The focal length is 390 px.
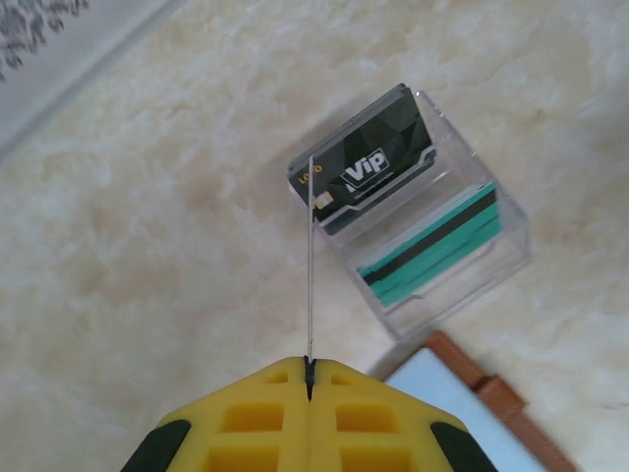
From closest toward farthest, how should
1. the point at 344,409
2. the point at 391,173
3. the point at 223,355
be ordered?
the point at 344,409
the point at 391,173
the point at 223,355

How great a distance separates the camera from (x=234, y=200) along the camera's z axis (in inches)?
12.96

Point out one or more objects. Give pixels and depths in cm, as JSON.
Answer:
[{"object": "black VIP card", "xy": [383, 144], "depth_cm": 23.6}]

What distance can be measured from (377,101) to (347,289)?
130 mm

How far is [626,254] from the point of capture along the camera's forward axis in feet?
0.78

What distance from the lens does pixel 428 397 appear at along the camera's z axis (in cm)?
23.0

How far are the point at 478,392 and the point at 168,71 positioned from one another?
1.295ft

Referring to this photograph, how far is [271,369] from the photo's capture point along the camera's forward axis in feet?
0.28

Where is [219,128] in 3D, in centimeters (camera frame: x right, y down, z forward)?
(-8.1, -10.2, 35.4)

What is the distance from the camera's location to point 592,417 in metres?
0.22

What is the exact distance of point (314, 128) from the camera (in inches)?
12.80

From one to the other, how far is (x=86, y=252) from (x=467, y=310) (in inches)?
13.08

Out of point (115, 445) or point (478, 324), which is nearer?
point (478, 324)

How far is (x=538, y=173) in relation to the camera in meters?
0.27

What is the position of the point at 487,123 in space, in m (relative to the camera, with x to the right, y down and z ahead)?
(0.133, -0.086, 0.284)

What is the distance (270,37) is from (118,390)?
1.120ft

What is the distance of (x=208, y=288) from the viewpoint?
314 millimetres

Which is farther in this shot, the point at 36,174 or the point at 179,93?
the point at 36,174
